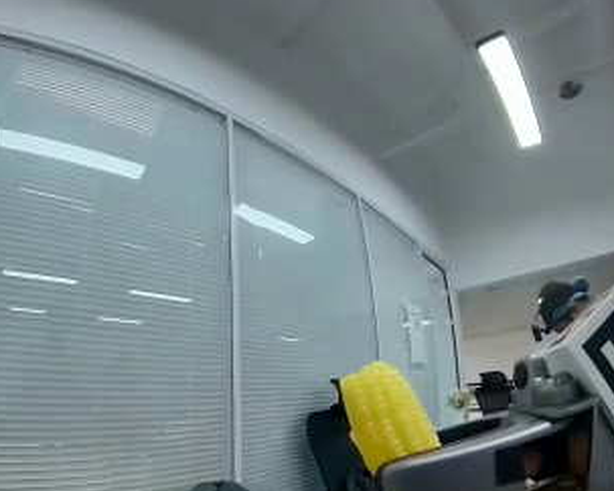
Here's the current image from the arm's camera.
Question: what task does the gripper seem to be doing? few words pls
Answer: Holding or moving a corn cob

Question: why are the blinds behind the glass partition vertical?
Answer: They aren't vertical, the slats run horizontally.

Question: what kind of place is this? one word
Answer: Office

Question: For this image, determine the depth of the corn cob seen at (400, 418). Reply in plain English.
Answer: The corn cob seen at (400, 418) sits about 16.3 centimetres away.

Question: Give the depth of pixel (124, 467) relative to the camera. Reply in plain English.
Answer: Looks like 57.2 centimetres.

